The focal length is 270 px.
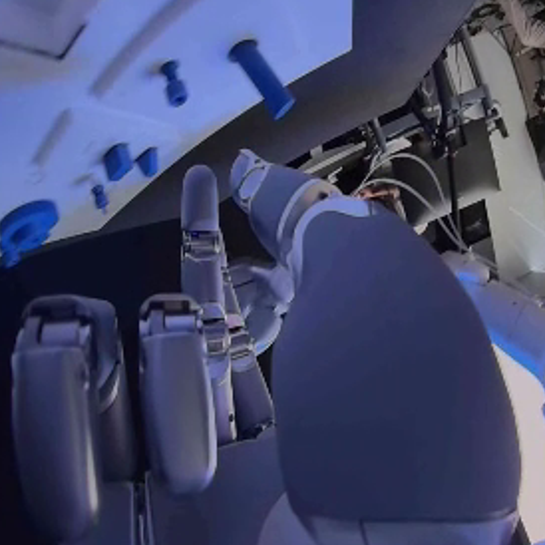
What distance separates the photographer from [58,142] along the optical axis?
0.14 meters

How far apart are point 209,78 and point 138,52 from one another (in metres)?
0.07

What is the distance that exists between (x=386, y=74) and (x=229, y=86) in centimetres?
27.0

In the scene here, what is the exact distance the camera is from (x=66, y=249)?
365 mm

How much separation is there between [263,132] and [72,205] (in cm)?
25.9

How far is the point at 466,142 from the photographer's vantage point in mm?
1235

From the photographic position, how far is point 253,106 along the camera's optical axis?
0.855 ft

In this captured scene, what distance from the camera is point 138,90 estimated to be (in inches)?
5.59

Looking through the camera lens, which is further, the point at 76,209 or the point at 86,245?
the point at 86,245

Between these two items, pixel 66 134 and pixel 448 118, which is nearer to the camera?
pixel 66 134

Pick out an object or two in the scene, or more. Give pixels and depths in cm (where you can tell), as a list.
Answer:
- gear (24, 225)
- peg (261, 78): 14.8 cm

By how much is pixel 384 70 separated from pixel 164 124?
1.000 ft

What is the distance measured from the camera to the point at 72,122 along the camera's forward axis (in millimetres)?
131

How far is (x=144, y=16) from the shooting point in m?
0.10

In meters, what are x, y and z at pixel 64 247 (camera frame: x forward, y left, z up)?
(0.360, 0.338, 0.034)

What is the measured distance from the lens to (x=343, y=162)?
1.43 m

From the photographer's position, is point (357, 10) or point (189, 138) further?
point (189, 138)

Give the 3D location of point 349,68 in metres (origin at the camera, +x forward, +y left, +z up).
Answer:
(0.279, -0.090, 0.196)
